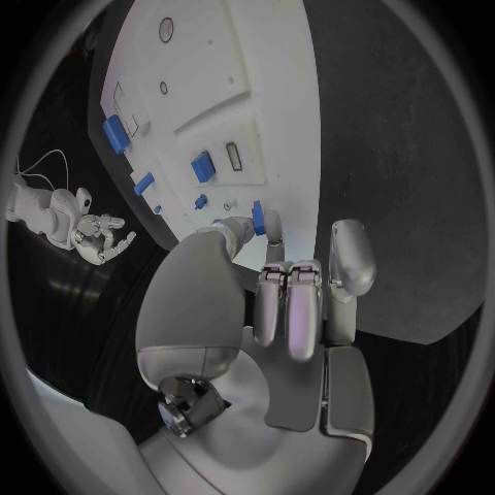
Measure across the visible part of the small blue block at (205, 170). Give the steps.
Real span ≈ 2.2 cm
Edges: (199, 156), (209, 179)
Span in the image = √((209 − 199)² + (179 − 156)²) = 25 px
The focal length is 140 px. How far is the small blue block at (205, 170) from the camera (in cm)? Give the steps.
Distance from the camera = focal length × real span / span in the image = 140 × 2.2 / 25 = 12.3 cm
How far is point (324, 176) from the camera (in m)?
0.11
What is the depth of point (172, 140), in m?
0.14
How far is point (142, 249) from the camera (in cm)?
87.7
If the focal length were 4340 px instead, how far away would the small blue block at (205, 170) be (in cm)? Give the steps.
Distance from the camera = focal length × real span / span in the image = 4340 × 2.2 / 25 = 381.9 cm
